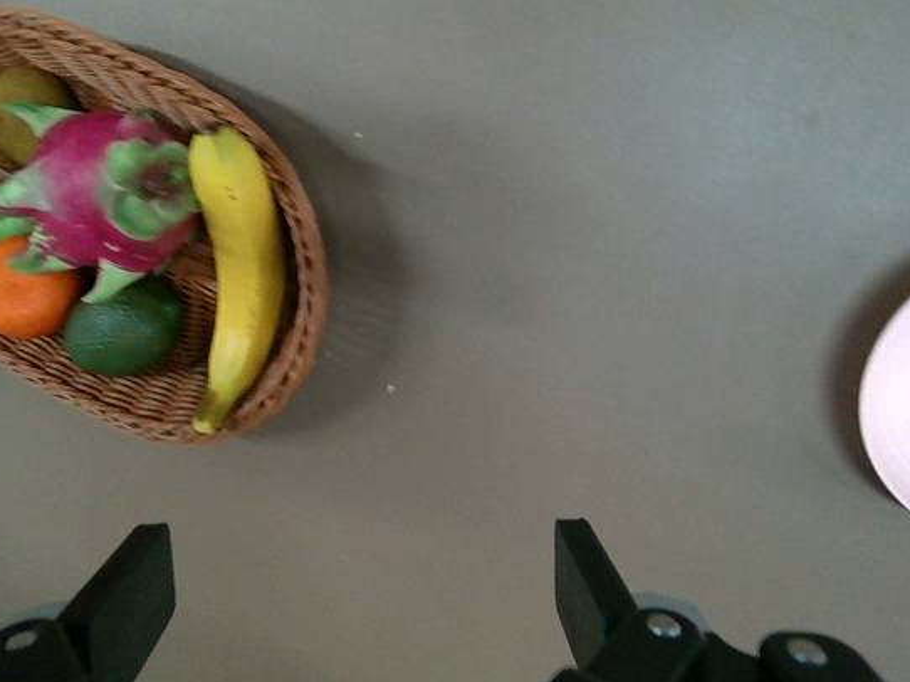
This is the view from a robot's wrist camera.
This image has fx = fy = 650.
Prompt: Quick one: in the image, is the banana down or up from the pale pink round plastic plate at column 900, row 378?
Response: up

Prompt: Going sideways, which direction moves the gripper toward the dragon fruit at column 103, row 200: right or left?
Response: left

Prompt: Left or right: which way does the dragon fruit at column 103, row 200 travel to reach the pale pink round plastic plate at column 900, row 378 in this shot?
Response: right

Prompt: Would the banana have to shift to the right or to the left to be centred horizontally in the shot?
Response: right

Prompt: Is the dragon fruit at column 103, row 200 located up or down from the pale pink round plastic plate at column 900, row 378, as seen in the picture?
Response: up

